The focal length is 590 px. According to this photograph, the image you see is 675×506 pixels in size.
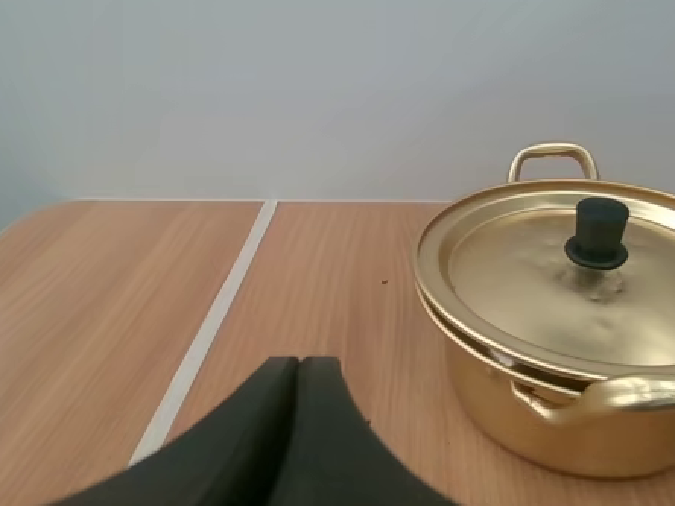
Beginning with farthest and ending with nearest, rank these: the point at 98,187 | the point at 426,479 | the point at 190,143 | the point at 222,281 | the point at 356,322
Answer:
the point at 98,187 → the point at 190,143 → the point at 222,281 → the point at 356,322 → the point at 426,479

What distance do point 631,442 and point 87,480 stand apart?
23.6 centimetres

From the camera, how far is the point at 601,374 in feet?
0.677

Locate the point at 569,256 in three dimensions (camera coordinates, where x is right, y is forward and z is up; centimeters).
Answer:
(10.7, 26.7, -0.1)

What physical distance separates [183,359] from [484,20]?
0.993ft

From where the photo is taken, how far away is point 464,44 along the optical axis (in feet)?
1.376

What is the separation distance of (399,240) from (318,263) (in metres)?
0.065

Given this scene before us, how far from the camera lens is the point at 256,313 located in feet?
1.237

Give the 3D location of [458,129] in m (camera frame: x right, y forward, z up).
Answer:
(0.095, 0.455, 0.096)

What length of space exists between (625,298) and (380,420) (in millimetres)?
129

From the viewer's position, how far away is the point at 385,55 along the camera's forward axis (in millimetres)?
432

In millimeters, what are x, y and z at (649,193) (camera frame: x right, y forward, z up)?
(174, 319, 33)

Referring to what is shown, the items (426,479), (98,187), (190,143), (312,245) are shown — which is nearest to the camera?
(426,479)

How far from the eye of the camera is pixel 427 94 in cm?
44.4

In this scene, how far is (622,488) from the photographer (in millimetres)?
252

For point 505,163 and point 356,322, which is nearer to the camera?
point 356,322

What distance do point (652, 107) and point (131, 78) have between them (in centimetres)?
40.1

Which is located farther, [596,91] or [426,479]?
[596,91]

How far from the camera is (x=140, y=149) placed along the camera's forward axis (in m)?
0.506

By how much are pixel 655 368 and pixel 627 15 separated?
0.286 m

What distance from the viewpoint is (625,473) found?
0.245 meters

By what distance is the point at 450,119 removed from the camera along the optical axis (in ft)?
1.481

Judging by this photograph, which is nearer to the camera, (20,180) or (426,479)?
(426,479)
